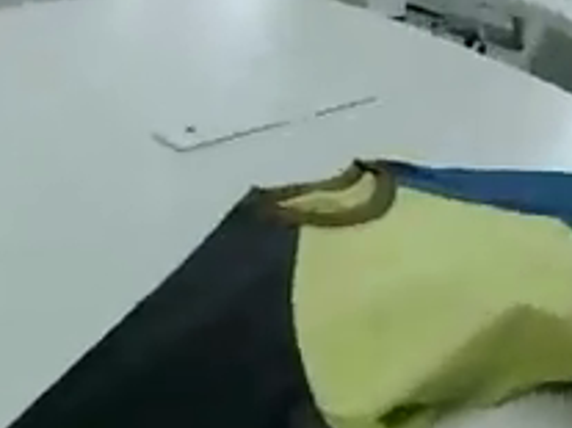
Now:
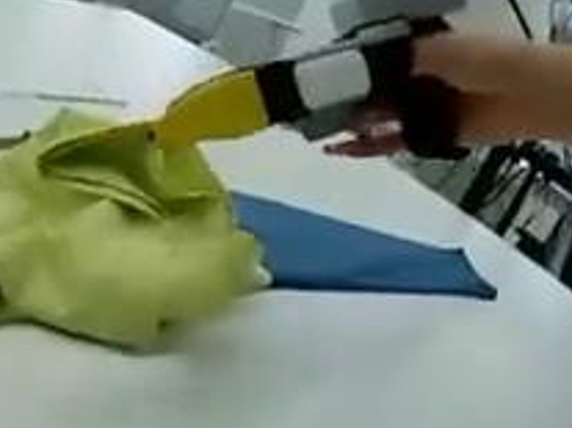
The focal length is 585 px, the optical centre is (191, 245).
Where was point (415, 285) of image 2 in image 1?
out of view
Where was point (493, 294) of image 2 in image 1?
out of view
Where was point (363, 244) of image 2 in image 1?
out of view
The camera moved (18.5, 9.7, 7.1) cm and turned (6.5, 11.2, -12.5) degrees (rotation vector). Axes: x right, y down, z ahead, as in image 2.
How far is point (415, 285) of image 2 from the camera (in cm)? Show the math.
In image 1: out of view, so can't triangulate
Estimated depth ≈ 48.8 cm
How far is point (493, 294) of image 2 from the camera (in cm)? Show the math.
In image 1: out of view, so can't triangulate
Estimated depth ≈ 54.6 cm
